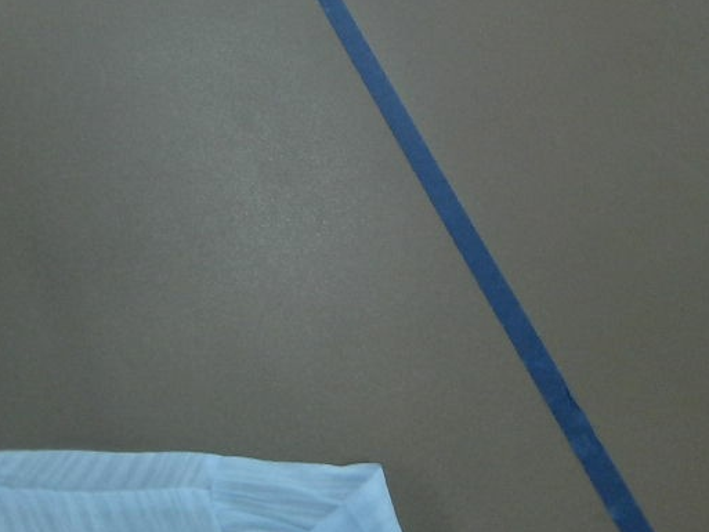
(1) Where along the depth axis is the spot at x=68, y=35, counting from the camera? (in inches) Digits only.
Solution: 10.3
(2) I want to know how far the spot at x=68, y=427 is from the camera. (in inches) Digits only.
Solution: 7.9
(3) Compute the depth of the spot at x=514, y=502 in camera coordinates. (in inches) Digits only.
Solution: 8.1
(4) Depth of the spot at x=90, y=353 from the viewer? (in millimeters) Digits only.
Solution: 211
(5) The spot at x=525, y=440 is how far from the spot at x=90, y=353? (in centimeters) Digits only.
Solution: 14.8
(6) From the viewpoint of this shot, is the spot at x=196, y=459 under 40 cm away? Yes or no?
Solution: yes
